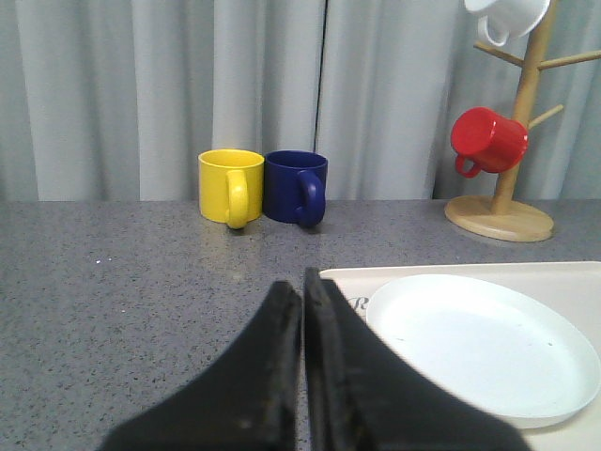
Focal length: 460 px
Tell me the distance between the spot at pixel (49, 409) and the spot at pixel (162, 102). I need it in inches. Around 16.5 inches.
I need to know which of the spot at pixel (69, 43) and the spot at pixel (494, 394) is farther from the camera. It would be the spot at pixel (69, 43).
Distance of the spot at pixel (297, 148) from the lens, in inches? 26.8 inches from the camera.
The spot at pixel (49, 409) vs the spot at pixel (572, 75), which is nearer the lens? I'd say the spot at pixel (49, 409).
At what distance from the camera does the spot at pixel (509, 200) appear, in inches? It's roughly 26.2 inches from the lens.
